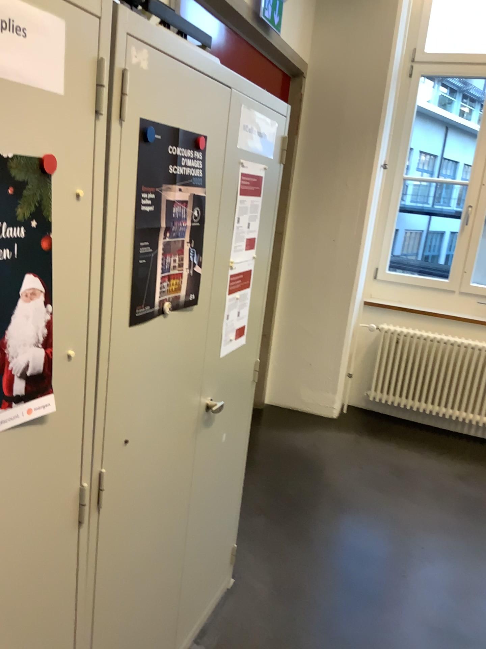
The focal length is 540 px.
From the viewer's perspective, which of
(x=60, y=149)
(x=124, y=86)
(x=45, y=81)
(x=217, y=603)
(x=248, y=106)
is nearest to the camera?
(x=45, y=81)

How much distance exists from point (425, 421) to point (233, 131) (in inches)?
126

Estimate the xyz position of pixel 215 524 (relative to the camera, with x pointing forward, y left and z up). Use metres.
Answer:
(2.00, 0.10, -0.77)

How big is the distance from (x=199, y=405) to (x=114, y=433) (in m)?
0.45

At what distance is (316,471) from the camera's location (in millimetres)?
3250

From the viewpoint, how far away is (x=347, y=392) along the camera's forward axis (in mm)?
4312

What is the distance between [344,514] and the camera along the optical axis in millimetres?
2826

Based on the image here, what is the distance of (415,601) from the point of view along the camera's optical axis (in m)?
2.26

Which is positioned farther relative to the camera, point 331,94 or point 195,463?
point 331,94

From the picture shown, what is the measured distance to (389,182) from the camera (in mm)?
4047

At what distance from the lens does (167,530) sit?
1.58 m

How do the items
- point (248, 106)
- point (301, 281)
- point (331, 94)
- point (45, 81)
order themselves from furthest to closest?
point (301, 281) > point (331, 94) > point (248, 106) > point (45, 81)

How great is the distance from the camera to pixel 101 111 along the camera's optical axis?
0.92 meters

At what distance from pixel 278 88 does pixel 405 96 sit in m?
1.14

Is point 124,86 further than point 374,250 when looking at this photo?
No

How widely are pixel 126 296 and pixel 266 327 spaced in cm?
289

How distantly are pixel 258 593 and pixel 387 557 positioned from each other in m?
0.68

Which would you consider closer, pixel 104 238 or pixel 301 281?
pixel 104 238

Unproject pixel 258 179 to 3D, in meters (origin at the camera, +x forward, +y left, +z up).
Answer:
(1.69, -0.05, 0.43)

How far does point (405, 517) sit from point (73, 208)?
259cm

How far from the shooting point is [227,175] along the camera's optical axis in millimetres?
1505

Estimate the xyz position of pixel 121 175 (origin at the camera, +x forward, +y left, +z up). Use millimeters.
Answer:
(1022, 229, 270)

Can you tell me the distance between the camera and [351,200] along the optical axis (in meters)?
3.74
